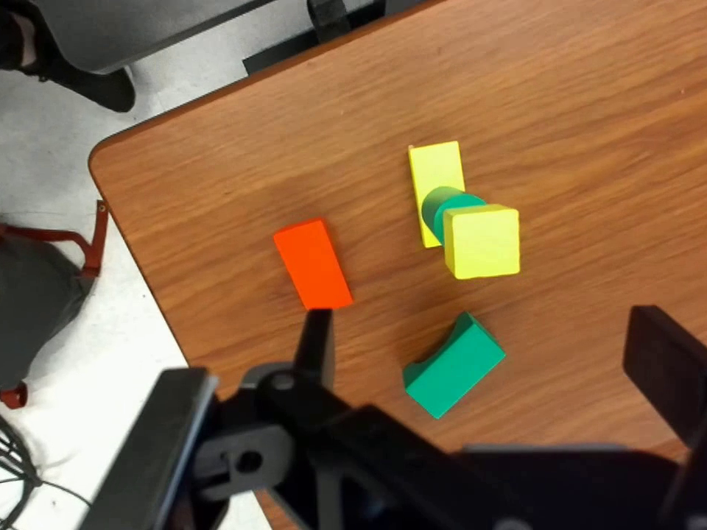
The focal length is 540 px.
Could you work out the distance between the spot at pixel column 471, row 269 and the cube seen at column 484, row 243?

1.5 cm

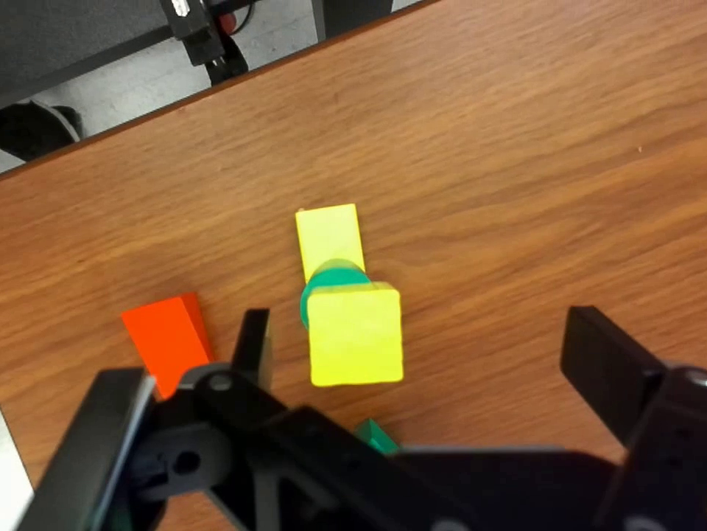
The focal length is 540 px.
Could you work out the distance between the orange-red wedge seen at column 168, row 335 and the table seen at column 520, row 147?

20.6 cm

